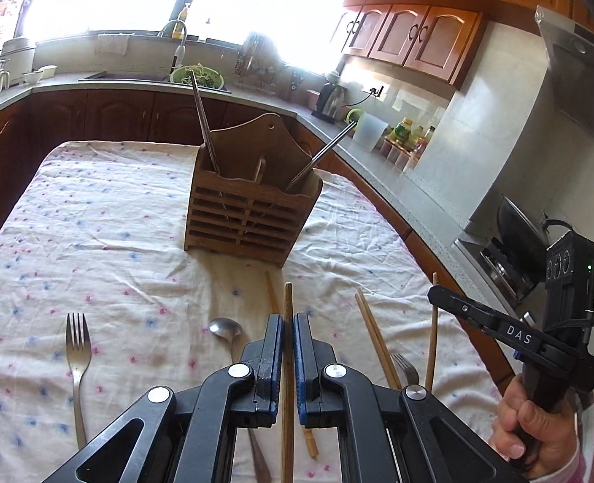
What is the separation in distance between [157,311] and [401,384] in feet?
1.008

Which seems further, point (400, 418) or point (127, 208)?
point (127, 208)

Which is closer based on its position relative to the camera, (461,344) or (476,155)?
(461,344)

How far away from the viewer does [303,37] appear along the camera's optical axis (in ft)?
5.032

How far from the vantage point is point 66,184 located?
312 mm

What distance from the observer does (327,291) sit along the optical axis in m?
0.369

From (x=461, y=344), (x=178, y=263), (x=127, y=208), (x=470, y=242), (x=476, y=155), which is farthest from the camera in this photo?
(x=476, y=155)

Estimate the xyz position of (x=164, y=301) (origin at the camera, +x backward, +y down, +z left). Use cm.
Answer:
(-25.1, 6.4, 14.3)

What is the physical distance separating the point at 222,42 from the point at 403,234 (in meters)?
1.652

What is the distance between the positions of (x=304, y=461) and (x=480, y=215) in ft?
3.044

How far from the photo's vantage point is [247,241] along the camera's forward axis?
0.331 m

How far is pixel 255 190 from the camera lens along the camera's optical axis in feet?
0.940

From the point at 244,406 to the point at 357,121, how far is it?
1.213 m

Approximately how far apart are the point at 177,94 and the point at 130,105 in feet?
0.761

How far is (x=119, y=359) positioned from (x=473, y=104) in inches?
46.83

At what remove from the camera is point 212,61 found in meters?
1.317

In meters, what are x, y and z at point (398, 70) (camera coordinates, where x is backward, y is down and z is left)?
(-1.105, -0.921, -0.551)

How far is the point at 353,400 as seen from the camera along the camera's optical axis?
0.059 m

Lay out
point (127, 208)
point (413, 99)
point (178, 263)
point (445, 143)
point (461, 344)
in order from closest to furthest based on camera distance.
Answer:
point (178, 263) → point (127, 208) → point (461, 344) → point (445, 143) → point (413, 99)

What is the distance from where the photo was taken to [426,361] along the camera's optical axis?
0.328 metres

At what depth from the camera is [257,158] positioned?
32.4cm

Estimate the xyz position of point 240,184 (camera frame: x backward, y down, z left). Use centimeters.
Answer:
(-27.9, -6.3, 6.2)
